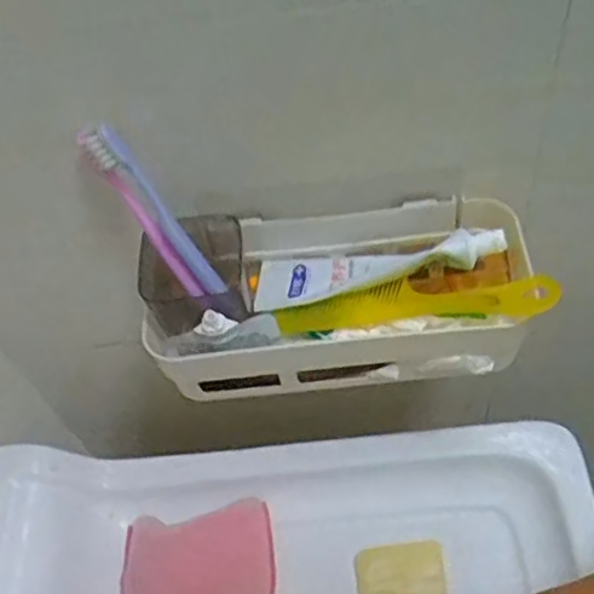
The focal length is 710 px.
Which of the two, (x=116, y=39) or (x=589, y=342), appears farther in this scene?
(x=589, y=342)

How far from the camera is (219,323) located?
444mm

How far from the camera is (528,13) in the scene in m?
0.395

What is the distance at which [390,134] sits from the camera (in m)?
0.463

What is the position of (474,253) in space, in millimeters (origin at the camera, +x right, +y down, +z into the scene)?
(117, -29, 461)

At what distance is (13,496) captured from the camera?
569mm

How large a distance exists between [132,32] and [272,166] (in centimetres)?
11.9

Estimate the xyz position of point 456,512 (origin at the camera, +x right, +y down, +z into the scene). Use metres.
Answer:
(0.132, 0.178, 0.579)

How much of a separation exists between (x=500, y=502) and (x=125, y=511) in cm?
30.6

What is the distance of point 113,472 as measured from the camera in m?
0.605

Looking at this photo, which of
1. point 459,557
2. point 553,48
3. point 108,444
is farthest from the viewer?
point 108,444

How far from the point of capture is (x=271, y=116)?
45.6 cm

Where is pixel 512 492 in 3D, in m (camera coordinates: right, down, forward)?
(0.177, 0.161, 0.572)

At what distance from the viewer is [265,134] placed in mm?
466

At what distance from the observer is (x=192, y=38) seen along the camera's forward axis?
420 mm

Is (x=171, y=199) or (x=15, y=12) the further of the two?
(x=171, y=199)

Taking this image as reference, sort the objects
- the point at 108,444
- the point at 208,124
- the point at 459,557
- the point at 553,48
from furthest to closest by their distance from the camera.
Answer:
the point at 108,444
the point at 459,557
the point at 208,124
the point at 553,48

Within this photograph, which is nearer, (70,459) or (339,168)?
(339,168)

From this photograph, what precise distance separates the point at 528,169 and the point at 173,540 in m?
0.395

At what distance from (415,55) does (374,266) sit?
14.5 centimetres

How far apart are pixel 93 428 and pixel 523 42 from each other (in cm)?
51.0

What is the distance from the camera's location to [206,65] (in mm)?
433

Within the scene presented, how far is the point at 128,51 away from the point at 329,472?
1.181ft
